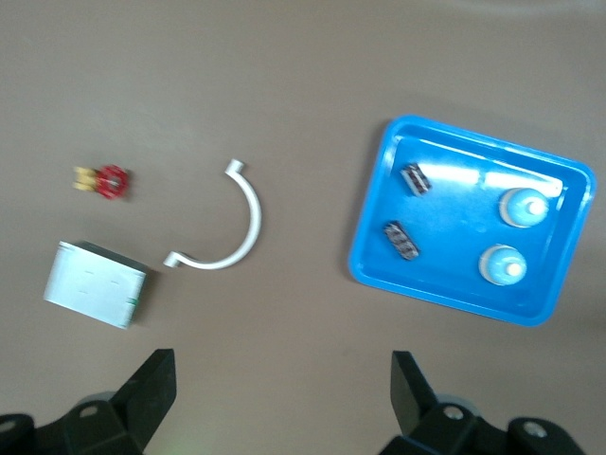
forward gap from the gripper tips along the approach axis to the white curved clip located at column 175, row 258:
40 cm.
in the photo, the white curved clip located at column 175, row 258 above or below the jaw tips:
Above.
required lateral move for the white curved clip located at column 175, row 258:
Left.
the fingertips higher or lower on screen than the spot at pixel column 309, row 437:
Higher.
